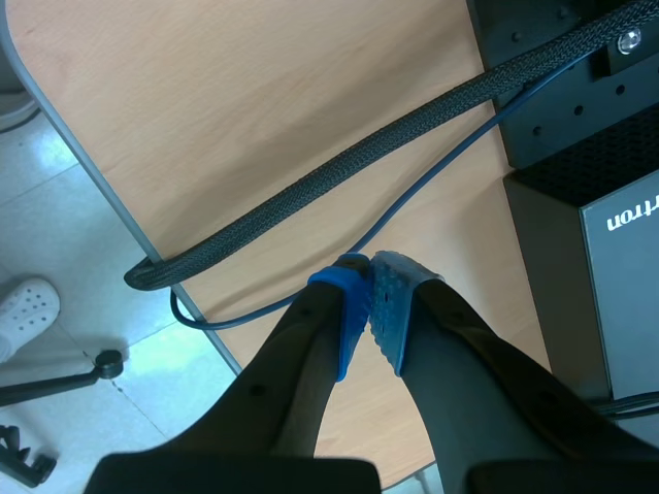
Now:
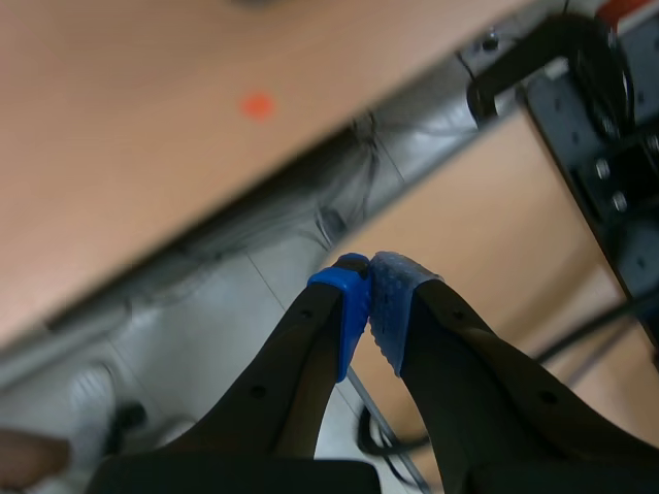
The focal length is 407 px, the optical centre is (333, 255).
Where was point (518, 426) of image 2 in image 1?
on the gripper
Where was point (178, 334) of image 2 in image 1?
[15, 178]
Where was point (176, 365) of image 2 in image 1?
[17, 216]
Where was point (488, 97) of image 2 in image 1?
out of view
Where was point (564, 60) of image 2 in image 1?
out of view
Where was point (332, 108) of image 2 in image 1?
out of view
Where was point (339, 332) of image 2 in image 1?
on the gripper
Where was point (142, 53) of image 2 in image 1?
out of view
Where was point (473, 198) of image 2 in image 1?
out of view
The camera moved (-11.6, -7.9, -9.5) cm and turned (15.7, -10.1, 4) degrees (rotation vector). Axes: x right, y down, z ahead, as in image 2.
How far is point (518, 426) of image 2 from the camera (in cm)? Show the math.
Match in image 1: it moves with the camera, so can't triangulate
Depth by eye ≈ 6.4 cm
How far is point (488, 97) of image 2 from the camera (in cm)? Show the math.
Match in image 1: out of view, so can't triangulate
Depth by eye ≈ 42.5 cm
